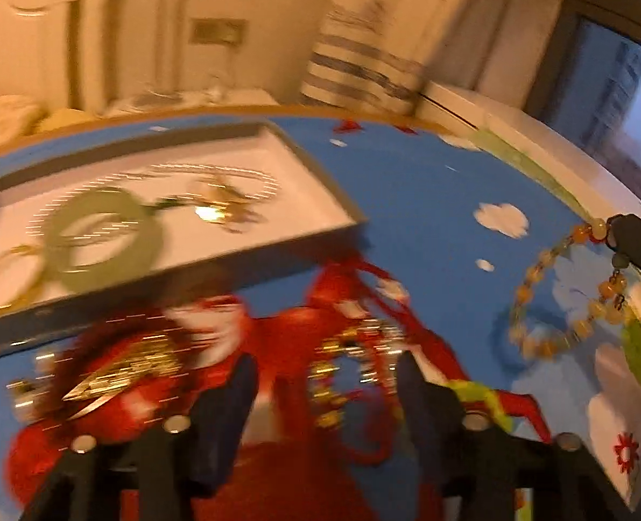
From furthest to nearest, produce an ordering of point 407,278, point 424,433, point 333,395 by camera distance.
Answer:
point 407,278
point 333,395
point 424,433

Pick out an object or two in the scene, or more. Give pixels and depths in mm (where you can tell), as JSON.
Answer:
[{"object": "green jade ring", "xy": [105, 242]}, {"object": "shallow grey tray", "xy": [329, 242], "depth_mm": 204}, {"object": "amber bead bracelet", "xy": [560, 296]}]

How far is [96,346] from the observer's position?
0.433 feet

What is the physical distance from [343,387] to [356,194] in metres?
0.183

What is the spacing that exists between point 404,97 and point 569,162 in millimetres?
349

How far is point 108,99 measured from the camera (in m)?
0.801

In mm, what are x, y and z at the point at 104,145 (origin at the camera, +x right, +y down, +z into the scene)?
(-188, -103, 233)

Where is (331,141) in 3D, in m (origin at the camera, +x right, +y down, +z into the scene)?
(0.013, -0.138, 0.368)

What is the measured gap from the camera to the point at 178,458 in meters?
0.062

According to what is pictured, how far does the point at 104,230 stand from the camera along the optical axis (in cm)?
19.7

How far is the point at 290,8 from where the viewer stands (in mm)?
843

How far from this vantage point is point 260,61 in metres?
0.944

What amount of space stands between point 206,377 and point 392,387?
0.309 feet

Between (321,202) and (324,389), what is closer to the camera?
(324,389)

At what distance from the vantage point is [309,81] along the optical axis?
80.2 cm

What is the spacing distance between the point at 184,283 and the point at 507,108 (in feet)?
2.767

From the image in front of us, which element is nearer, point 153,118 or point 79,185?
point 79,185

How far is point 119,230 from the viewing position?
0.659 feet
